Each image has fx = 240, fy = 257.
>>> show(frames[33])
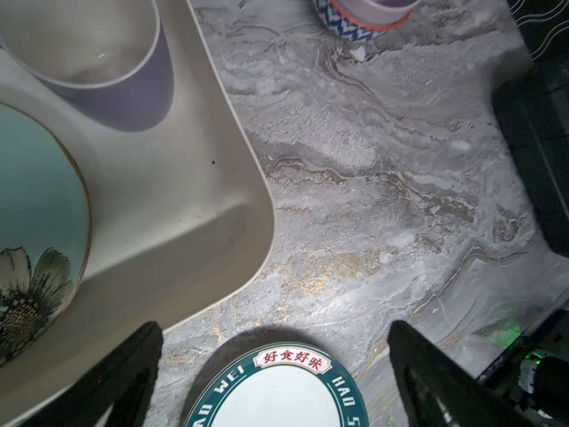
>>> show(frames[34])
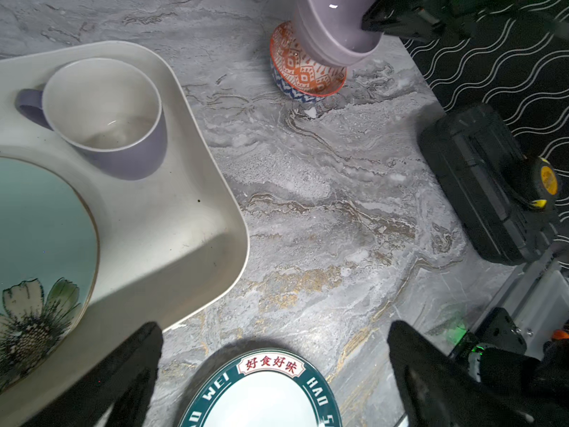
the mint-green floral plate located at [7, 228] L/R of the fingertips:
left
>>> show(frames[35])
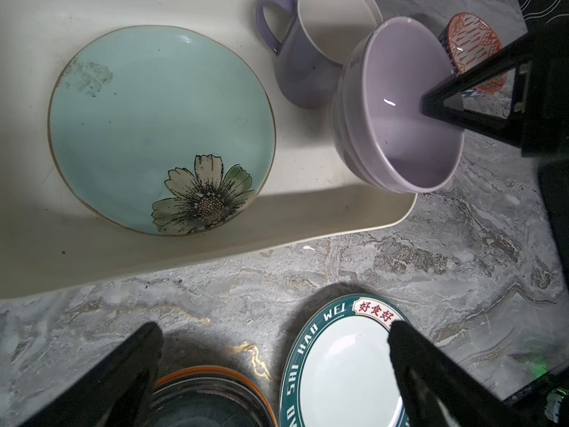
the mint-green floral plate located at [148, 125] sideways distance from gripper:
left by 125 millimeters
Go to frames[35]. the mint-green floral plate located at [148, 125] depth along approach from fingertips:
182 millimeters
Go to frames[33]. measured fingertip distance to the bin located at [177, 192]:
172 millimeters
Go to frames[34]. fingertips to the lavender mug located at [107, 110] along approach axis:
216 millimeters
